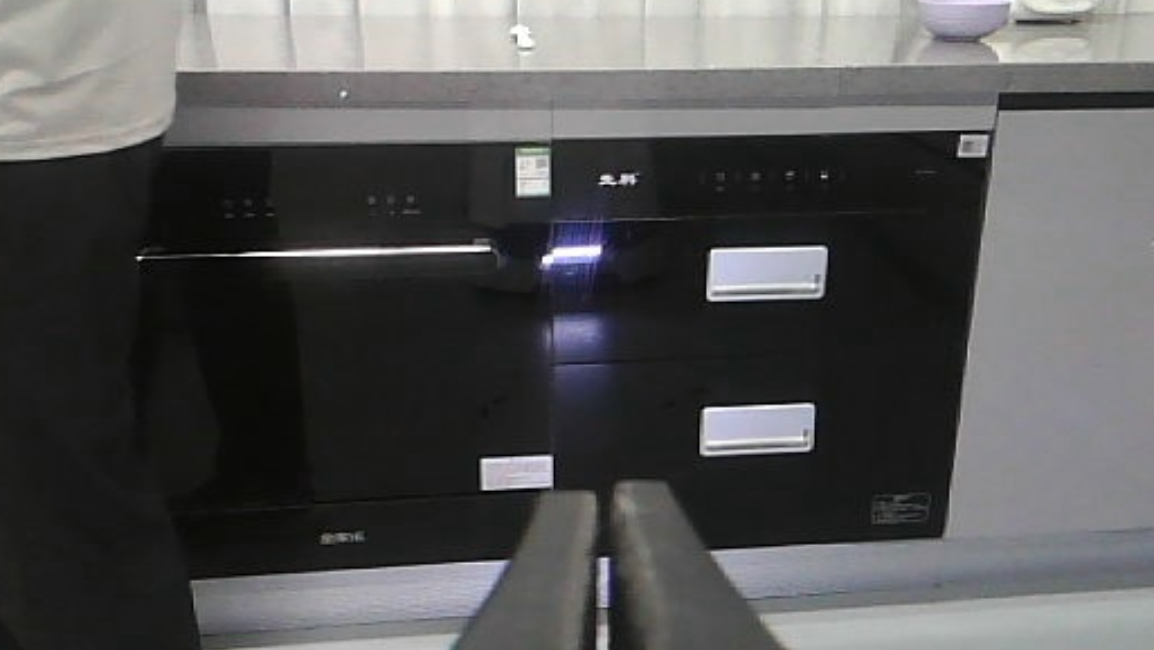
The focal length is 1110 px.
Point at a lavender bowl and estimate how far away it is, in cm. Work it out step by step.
Pixel: (963, 14)
Endpoints: (921, 19), (1008, 19)
Apparent span = 1008 - 921 = 87 px
Real span ≈ 12.1 cm
Depth = focal length · real span / apparent span = 1110 · 12.1 / 87 = 154.4 cm
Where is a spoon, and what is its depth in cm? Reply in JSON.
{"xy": [525, 34], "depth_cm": 166.6}
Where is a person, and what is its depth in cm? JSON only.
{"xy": [37, 239], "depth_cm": 93.2}
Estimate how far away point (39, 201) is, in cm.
92.5
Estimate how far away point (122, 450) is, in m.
1.046
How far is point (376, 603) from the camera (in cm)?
162.3
